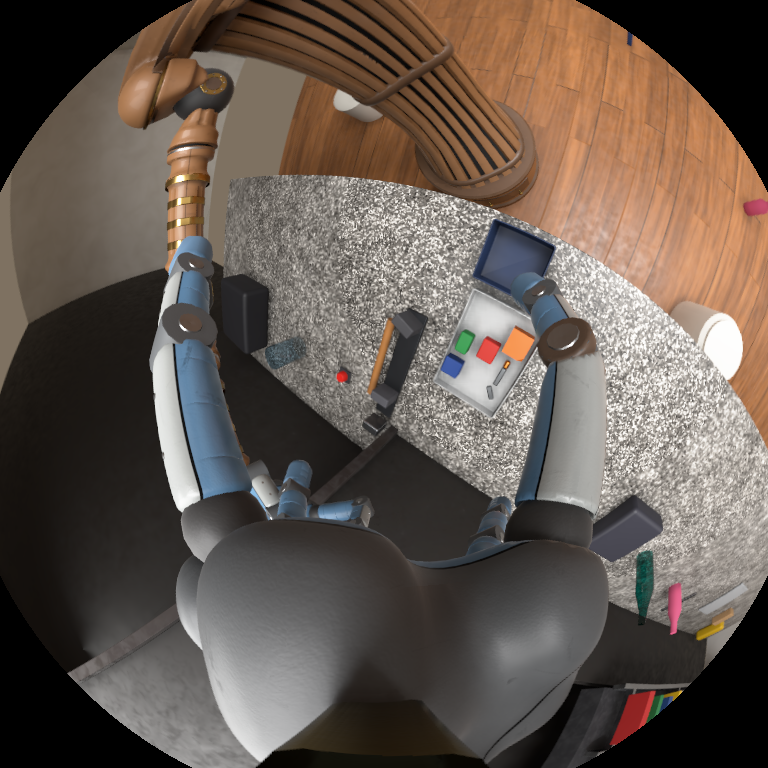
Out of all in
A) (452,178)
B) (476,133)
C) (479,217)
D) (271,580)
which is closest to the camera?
(271,580)

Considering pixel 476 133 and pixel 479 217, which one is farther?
pixel 476 133

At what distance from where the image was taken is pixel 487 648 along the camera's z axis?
0.081 feet

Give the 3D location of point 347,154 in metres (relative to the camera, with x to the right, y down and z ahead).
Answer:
(-0.266, -1.675, 1.351)

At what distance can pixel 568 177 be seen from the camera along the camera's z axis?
76.3 cm

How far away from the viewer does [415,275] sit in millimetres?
593

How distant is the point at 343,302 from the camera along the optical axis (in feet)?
2.489

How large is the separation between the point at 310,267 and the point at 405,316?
0.413m

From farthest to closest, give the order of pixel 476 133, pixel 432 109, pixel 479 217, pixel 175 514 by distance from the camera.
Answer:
pixel 175 514
pixel 476 133
pixel 432 109
pixel 479 217

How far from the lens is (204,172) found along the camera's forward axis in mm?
279

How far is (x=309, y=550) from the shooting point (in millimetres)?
27

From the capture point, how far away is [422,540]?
22.76 inches

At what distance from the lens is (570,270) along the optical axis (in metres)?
0.386

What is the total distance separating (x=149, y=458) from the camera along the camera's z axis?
846 mm

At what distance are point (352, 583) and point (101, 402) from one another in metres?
1.953

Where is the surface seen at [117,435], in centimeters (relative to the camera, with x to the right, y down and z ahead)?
(-142.2, 27.5, 83.3)

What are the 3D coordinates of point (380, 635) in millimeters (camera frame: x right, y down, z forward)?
(0, 29, 20)

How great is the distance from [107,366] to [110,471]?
972 mm

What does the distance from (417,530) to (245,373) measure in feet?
3.411

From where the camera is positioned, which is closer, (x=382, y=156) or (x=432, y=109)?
(x=432, y=109)

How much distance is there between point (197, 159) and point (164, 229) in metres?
3.882

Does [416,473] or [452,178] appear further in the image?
[452,178]

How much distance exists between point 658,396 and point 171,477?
721 mm
